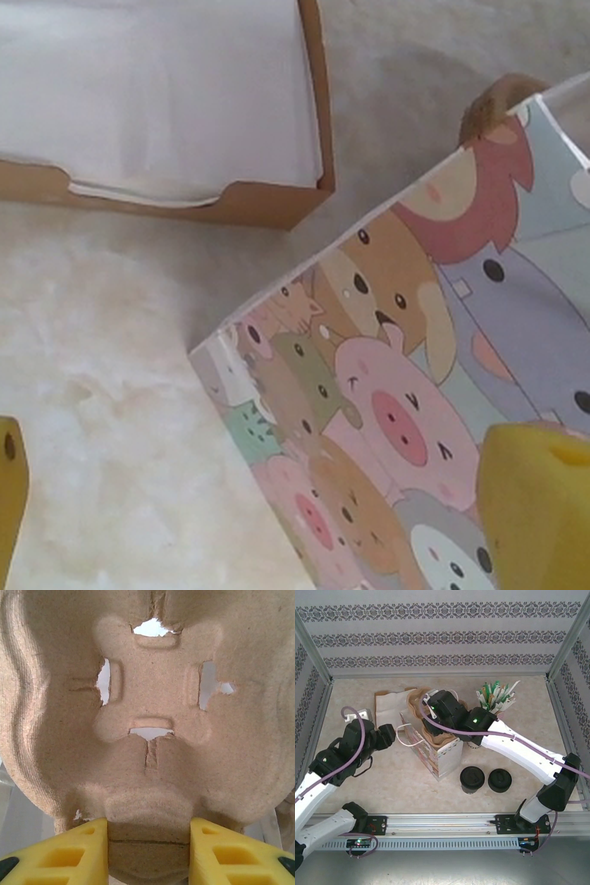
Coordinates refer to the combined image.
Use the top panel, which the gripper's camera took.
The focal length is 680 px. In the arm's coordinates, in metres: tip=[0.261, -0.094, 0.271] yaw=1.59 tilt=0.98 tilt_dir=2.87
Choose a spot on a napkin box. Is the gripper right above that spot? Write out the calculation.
Napkin box: pixel (140, 198)
Where the gripper would land: (28, 513)
Error right in the image ≈ 0.030 m
Error up in the image ≈ 0.152 m
Image right, in the arm's axes = (cos(yaw), sin(yaw)) = (cos(1.59), sin(1.59)) = (-0.019, 1.000)
Image up, in the arm's axes = (-sin(yaw), cos(yaw)) = (-1.000, -0.019)
Move = error right × image right + error up × image up = 0.030 × (-0.019, 1.000) + 0.152 × (-1.000, -0.019) = (-0.153, 0.027) m
Target = tip + move = (0.261, -0.094) + (-0.153, 0.027) = (0.108, -0.067) m
Distance to move = √((-0.153)² + 0.027²) = 0.155 m
Lined up (within 0.02 m)? 0.155 ≥ 0.02, so no
